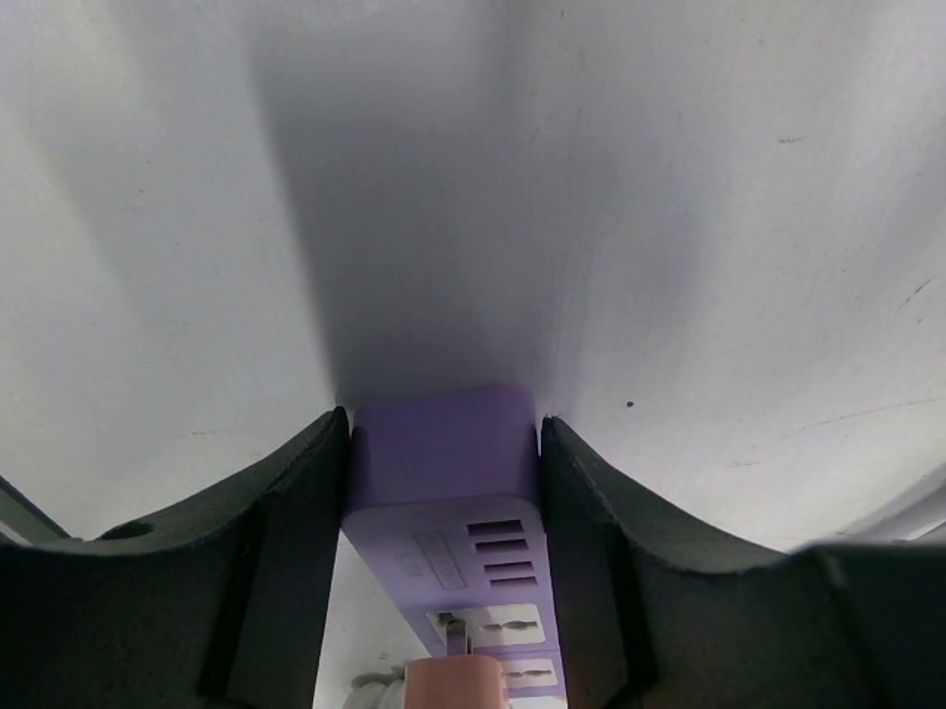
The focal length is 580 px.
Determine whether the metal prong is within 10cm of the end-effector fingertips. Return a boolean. True
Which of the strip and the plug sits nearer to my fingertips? The nearer one: the strip.
